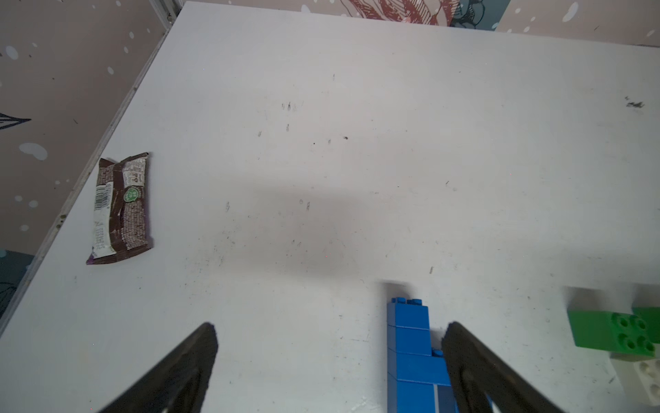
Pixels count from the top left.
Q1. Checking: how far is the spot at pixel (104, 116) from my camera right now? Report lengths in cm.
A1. 37.4 cm

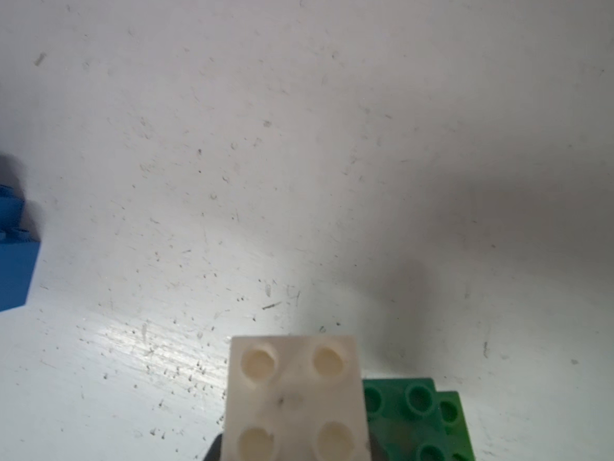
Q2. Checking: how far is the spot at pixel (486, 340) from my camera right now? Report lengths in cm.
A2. 19.6 cm

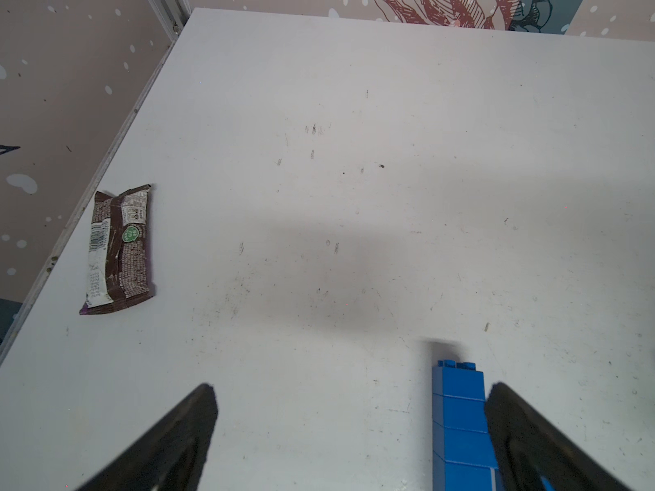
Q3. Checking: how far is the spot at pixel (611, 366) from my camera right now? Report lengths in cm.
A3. 22.5 cm

